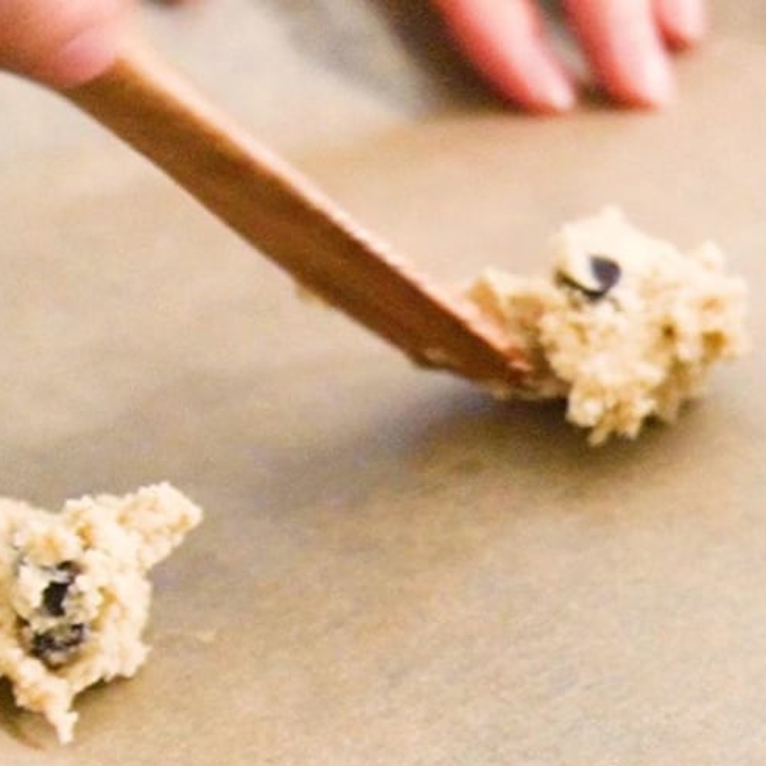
Tell me how far into the scene the wooden spoon at x=290, y=218 sits, measured from the camera. Report lengths in cm.

54.8

